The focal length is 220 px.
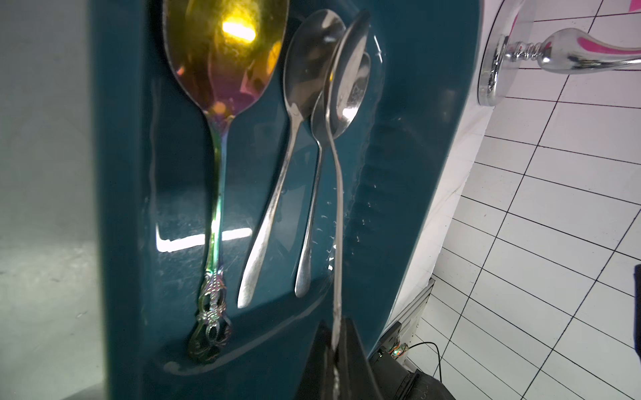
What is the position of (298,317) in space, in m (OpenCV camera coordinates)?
(-0.028, 0.092, 0.189)

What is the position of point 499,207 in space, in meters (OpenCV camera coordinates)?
(0.379, 0.013, 0.510)

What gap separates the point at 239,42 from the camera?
81 millimetres

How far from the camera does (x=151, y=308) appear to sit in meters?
0.107

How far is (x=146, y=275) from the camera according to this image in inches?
3.92

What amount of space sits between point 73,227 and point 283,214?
8.9cm

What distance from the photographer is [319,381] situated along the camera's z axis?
0.197 feet

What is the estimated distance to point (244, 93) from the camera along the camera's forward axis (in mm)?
91

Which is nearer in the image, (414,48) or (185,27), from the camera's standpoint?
(185,27)

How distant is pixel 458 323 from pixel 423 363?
194 mm

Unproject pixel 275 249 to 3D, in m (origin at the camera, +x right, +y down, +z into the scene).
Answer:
(-0.037, 0.031, 0.151)

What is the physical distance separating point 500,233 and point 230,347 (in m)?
0.582

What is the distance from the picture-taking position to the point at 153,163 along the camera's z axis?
0.285ft

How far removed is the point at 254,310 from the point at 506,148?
56.9 centimetres

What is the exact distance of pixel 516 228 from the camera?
494 millimetres

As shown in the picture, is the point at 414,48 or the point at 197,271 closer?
the point at 197,271

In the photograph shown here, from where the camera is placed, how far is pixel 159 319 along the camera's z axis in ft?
0.365

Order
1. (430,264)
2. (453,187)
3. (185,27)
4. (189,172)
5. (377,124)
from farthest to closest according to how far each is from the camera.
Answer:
(430,264) → (453,187) → (377,124) → (189,172) → (185,27)

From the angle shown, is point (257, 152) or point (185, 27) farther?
point (257, 152)

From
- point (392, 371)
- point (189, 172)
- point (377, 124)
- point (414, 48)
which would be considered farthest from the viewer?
point (392, 371)

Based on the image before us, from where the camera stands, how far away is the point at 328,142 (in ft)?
0.458

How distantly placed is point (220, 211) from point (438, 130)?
0.137 m

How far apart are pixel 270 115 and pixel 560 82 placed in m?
0.564
